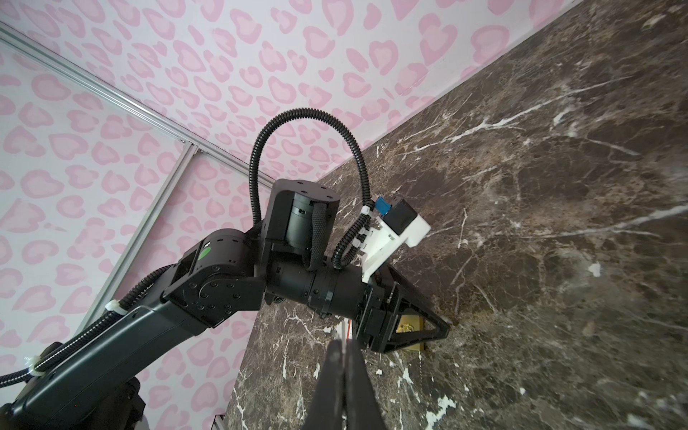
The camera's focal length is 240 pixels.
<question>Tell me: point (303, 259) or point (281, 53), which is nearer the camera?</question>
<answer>Point (303, 259)</answer>
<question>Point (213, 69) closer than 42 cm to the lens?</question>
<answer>No</answer>
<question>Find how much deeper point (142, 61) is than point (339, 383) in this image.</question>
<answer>~56.0 cm</answer>
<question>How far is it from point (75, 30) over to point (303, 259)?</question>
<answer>~85.8 cm</answer>
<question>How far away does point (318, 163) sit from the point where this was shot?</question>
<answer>~81.7 cm</answer>
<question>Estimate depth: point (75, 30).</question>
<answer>~59.9 cm</answer>
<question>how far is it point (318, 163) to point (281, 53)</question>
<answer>~33.9 cm</answer>
